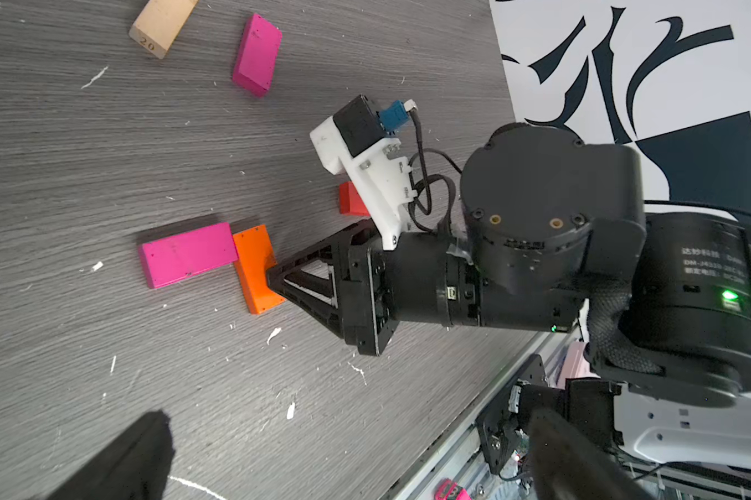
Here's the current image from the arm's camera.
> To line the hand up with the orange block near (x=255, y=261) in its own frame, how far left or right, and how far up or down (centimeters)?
left by 6.5 centimeters, down by 6.3 centimeters
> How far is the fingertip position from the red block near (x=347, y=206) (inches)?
10.9 inches
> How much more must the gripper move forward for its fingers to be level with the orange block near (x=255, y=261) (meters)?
0.179 meters
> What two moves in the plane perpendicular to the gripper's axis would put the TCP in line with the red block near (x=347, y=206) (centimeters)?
right by 0.7 centimeters, down by 6.1 centimeters
